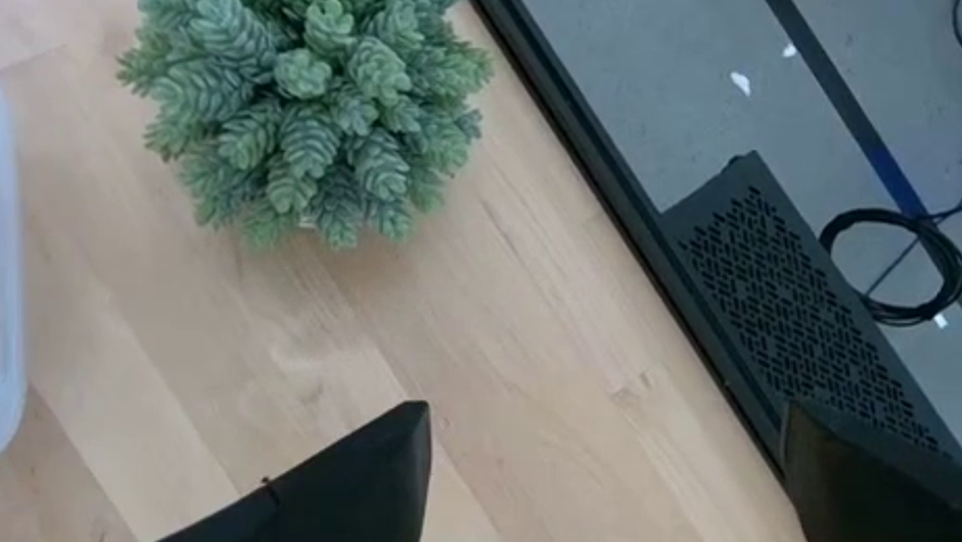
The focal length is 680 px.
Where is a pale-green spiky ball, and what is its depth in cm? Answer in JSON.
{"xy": [302, 65], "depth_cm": 23.7}
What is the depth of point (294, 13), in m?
0.25
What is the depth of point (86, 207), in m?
0.33
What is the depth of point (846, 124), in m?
1.59
